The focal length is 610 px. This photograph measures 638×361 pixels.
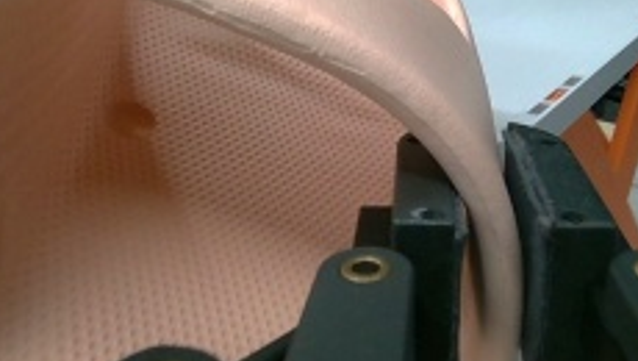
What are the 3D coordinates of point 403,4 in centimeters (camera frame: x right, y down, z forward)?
(1.4, -2.9, 9.7)

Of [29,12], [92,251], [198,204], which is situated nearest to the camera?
[29,12]

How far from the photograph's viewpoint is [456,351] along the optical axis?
80 mm

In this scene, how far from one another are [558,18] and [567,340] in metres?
0.24

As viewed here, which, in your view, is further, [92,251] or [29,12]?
[92,251]

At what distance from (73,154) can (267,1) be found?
9.5cm

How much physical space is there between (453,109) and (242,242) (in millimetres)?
99

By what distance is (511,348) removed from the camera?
8.8cm

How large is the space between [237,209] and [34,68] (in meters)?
0.07

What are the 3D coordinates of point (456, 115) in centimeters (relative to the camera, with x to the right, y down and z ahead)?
(1.9, -0.9, 8.3)

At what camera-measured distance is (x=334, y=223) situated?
168mm

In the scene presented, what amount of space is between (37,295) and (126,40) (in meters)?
0.07

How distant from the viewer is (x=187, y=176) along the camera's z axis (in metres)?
0.18

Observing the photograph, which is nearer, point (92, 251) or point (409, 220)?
point (409, 220)

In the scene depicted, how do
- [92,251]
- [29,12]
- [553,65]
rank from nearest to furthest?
1. [29,12]
2. [92,251]
3. [553,65]

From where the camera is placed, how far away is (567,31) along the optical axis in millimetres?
260

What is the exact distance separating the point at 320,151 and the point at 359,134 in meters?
0.01

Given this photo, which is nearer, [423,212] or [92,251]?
[423,212]

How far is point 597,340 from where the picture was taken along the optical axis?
0.235 ft

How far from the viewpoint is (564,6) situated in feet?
0.96

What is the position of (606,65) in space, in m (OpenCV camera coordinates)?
(0.113, -0.045, 0.221)

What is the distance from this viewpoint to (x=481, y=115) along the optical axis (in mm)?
93

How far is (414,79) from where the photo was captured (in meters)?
0.08
